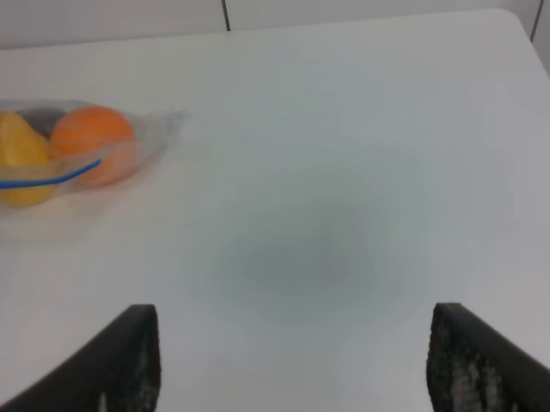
**right shift needed to reach the bag at (73, 150)? Format: JSON**
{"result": false}

**What forward distance along the gripper's axis separates the fingertips from the bag at (73, 150) in centimeters? Format: JSON**
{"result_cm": 37.2}

